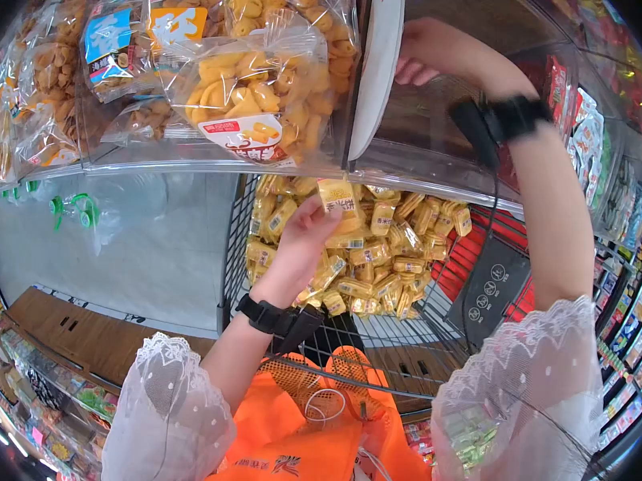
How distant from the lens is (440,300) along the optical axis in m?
0.632

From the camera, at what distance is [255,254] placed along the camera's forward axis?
1.598 ft

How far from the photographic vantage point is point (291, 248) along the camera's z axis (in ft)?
0.926

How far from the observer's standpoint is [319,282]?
0.491m

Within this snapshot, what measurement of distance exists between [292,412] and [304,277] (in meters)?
0.220

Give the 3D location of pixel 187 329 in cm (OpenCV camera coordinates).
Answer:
(-83.9, 55.9, 131.6)

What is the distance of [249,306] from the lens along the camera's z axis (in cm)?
27.1

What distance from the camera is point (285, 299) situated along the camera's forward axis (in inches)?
11.26

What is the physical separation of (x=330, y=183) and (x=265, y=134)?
5.78 inches

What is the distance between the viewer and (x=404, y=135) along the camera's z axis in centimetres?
37.3

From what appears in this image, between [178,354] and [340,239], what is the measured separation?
1.148ft

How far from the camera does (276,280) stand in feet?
0.918

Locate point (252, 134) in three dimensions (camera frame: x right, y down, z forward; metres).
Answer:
(-0.042, -0.066, 0.139)

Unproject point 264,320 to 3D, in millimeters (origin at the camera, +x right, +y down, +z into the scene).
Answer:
(-65, 92, 270)

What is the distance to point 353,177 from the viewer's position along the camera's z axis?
0.723 ft
